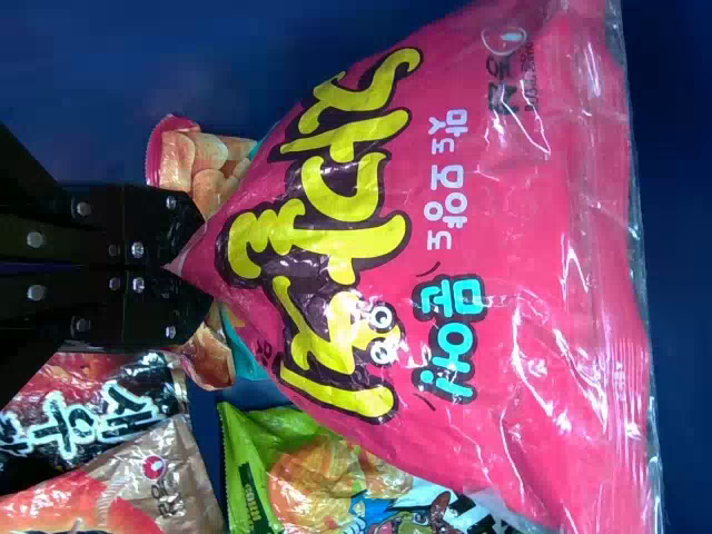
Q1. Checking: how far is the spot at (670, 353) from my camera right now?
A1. Depth: 19.6 centimetres.

